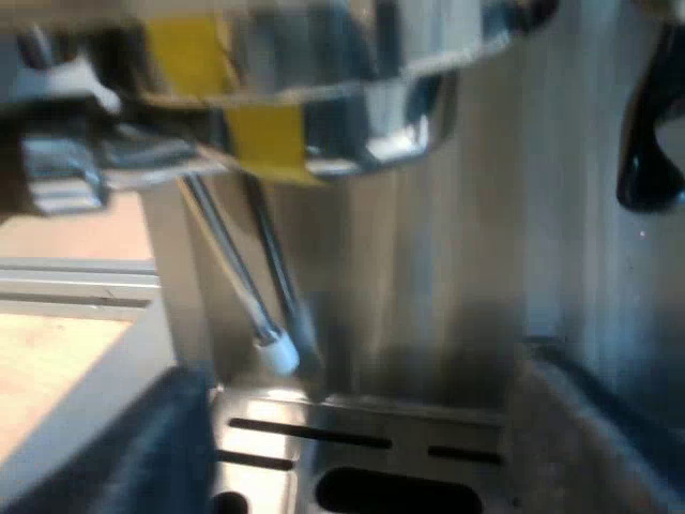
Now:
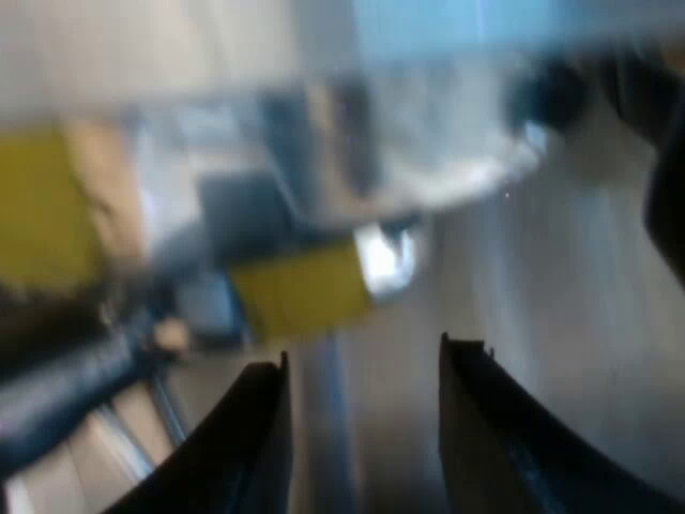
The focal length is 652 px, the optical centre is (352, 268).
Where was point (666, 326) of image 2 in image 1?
out of view
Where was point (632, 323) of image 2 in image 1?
out of view
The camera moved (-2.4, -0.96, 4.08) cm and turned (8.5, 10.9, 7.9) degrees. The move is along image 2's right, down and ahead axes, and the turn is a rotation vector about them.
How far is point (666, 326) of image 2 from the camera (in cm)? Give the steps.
In image 1: out of view, so can't triangulate
Estimated depth ≈ 40.8 cm
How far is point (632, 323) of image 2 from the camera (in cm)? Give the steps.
In image 1: out of view, so can't triangulate
Estimated depth ≈ 41.1 cm
